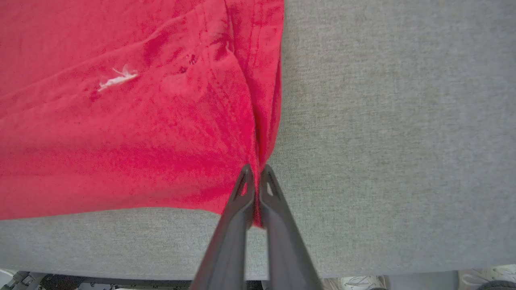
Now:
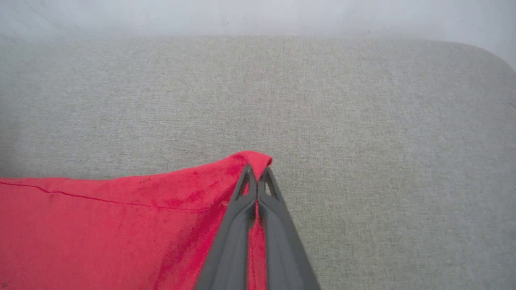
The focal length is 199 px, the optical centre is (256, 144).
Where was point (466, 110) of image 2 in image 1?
out of view
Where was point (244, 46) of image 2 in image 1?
out of view
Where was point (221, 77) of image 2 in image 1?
out of view
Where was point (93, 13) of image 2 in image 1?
out of view
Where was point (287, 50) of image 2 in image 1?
out of view
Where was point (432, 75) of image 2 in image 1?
out of view
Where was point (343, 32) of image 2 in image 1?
out of view
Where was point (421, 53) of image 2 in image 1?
out of view
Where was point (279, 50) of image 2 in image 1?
out of view
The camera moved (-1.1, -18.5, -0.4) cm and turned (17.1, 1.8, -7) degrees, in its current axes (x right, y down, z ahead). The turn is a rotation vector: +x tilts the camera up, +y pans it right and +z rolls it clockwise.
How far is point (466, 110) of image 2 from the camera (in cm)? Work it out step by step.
Match in image 1: out of view, so can't triangulate
Depth ≈ 22.0 cm
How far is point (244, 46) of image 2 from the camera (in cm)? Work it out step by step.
Match in image 1: out of view, so can't triangulate
Depth ≈ 26.6 cm
